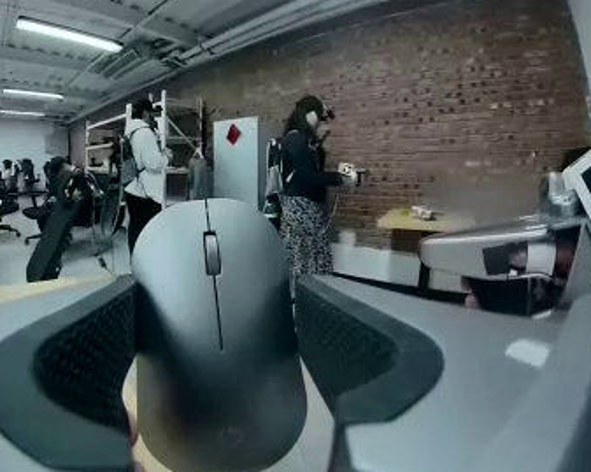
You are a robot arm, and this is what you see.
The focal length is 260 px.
The point at column 353, row 0 — depth in meters? 1.71 m.
How far is the rough red brick wall seen at column 439, row 88 from me, looking through this camera in meters? 1.90 m.
How far is it from the point at column 358, row 128 over to the point at column 328, row 41 in meters? 0.91 m.
